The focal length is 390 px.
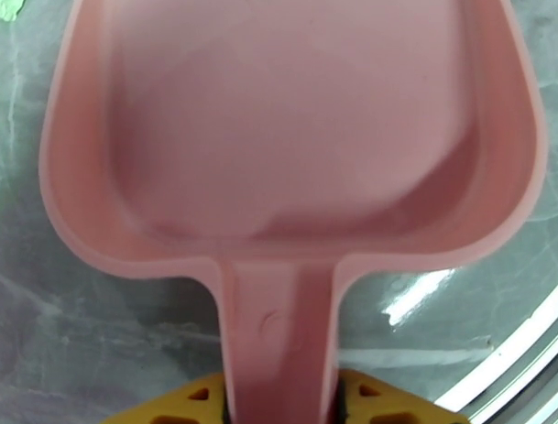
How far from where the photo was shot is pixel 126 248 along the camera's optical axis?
0.300 feet

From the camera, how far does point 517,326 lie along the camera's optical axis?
4.52 inches

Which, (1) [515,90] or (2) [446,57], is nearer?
(1) [515,90]

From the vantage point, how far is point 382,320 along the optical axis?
0.390 feet

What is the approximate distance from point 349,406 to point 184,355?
0.07 meters

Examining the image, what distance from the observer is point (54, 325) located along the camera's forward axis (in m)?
0.13

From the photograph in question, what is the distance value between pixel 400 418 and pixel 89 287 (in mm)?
112

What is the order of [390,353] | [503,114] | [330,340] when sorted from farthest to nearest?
1. [390,353]
2. [503,114]
3. [330,340]

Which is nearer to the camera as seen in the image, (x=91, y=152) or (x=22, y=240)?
(x=91, y=152)

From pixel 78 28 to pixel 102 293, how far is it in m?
0.09

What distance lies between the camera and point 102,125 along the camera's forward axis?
0.370 ft

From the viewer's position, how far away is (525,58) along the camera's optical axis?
0.255 feet

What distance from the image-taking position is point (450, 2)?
103 millimetres

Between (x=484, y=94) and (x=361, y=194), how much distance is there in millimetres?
50

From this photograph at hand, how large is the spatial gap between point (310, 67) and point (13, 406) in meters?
0.20

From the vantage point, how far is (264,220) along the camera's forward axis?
112 mm

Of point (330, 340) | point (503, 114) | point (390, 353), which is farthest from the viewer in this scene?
point (390, 353)

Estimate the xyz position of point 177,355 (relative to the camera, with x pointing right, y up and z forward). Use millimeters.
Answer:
(-36, -51, 125)

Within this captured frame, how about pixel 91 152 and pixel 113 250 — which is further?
pixel 91 152

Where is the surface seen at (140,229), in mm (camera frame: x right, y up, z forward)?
(-43, -6, 114)

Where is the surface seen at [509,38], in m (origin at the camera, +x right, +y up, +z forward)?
(0.063, 0.047, 0.082)

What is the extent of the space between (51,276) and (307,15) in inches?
5.16

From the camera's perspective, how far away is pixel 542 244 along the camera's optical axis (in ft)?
0.37
